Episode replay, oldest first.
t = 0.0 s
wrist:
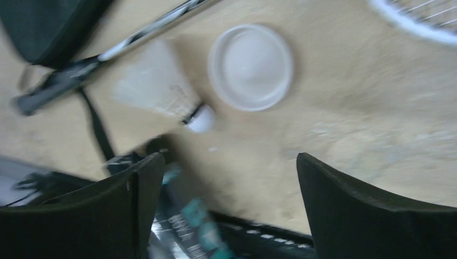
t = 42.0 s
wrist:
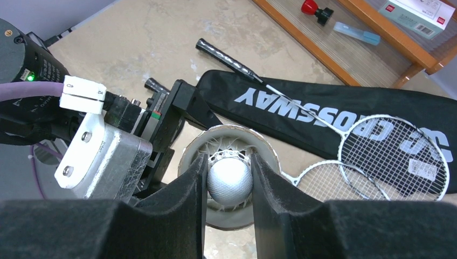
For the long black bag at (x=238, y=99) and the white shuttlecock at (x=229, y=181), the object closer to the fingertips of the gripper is the white shuttlecock.
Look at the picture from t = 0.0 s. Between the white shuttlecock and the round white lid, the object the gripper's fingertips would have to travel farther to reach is the white shuttlecock.
